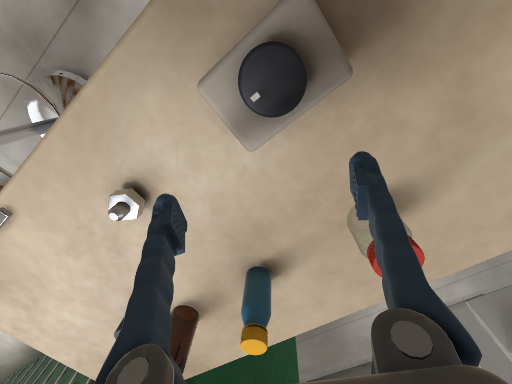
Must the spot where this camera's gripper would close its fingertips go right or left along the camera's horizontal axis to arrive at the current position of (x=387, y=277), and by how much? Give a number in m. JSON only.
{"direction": "right", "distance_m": 0.042}

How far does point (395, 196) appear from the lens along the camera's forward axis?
13.87 inches

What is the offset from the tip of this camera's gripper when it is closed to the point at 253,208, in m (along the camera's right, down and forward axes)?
(-0.009, 0.027, 0.201)

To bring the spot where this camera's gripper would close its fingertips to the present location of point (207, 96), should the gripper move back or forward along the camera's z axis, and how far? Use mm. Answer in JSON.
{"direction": "forward", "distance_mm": 57}

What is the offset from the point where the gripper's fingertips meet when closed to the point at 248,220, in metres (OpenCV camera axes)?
(-0.017, 0.047, 0.212)

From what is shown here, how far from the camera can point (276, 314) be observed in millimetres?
493

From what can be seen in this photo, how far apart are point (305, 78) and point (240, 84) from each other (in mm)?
55

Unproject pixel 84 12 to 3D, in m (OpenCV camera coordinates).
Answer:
(-0.709, -0.742, 0.976)

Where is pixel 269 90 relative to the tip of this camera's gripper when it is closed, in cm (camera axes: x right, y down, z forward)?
(0.7, -8.8, 2.7)

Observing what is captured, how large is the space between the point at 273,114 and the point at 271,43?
0.06 metres

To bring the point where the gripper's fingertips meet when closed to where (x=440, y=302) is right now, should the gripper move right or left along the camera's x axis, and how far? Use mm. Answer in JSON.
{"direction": "right", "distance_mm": 48}

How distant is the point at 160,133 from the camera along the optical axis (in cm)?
33.0

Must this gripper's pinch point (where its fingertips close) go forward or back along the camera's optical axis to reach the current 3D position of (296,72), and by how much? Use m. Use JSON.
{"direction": "forward", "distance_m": 0.020}

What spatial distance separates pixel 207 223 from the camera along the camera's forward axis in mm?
396

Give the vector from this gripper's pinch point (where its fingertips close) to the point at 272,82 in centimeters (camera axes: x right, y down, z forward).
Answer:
(0.9, -9.3, 2.4)

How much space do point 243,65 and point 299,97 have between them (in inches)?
2.14

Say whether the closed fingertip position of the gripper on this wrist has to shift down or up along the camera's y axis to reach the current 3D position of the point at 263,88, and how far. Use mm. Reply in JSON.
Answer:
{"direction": "up", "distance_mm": 89}

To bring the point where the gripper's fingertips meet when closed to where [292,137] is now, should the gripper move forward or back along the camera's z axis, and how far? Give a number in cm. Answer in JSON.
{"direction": "forward", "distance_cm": 14.5}

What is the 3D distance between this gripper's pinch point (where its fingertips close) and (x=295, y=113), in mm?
104

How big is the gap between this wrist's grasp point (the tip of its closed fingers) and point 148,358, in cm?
12.3
